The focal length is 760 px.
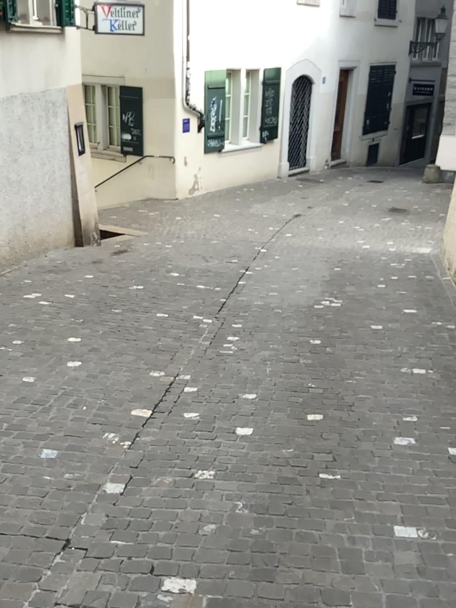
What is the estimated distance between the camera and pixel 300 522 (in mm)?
3187

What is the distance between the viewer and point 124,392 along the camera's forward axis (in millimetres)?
4697

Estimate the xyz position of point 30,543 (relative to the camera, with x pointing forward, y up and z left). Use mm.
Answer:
(2930, -938, 774)

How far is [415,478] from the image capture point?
3.67 meters

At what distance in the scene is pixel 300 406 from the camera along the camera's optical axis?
463 cm

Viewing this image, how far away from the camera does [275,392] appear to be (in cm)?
485

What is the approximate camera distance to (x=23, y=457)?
3.71 m

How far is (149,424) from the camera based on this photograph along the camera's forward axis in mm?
4234

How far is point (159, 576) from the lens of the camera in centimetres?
274

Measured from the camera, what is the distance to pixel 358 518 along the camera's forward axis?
10.6 feet
